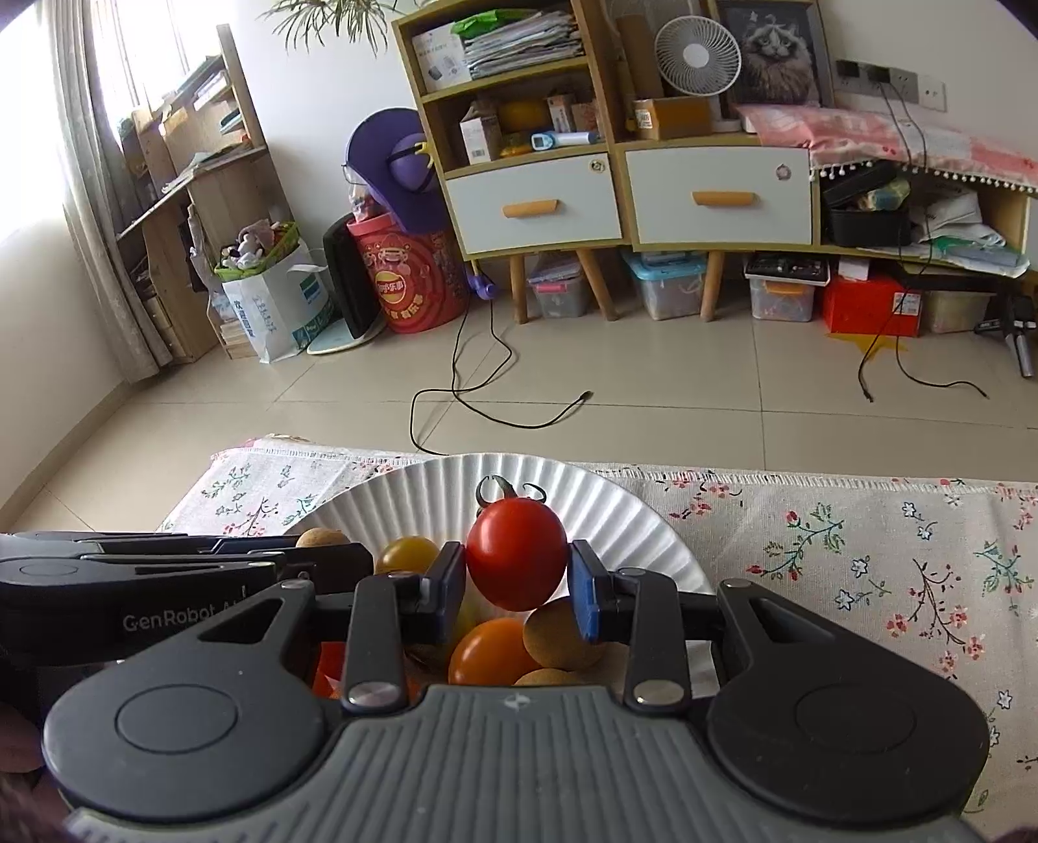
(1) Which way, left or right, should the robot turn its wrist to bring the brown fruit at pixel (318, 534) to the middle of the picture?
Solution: left
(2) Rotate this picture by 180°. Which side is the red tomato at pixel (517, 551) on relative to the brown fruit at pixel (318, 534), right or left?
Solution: left
